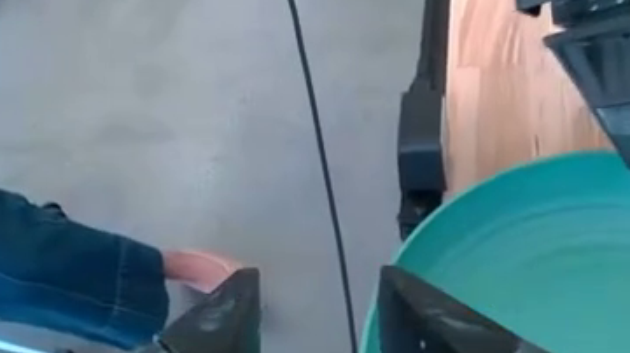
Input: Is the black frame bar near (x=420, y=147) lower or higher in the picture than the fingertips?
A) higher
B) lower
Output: A)
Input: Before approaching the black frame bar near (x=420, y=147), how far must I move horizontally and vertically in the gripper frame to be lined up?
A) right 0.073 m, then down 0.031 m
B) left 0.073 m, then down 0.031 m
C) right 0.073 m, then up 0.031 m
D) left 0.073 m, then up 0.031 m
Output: A)
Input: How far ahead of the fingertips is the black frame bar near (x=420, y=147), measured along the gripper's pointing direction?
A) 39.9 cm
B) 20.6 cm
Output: B)
